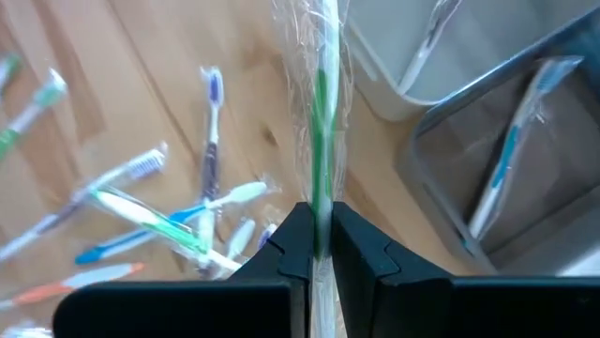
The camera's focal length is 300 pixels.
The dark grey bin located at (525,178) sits 26.3 centimetres from the camera.
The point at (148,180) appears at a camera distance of 28.0 centimetres.
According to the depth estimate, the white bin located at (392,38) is 28.4 centimetres from the camera.
